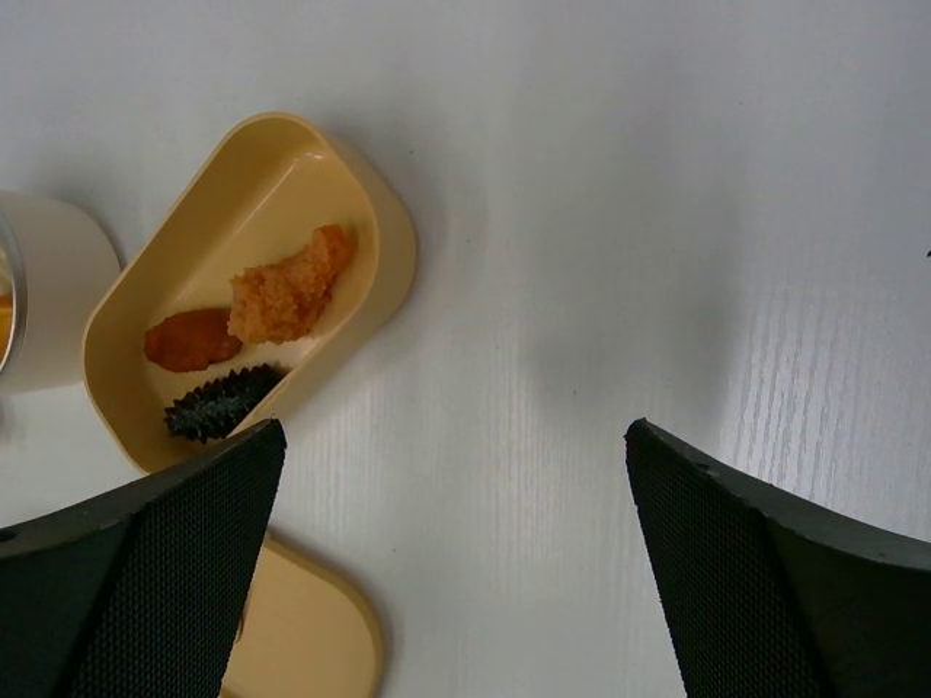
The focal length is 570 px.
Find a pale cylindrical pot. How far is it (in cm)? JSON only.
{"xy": [63, 262], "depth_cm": 29.5}
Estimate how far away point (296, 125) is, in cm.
24.2
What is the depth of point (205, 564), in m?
0.10
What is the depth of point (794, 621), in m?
0.07
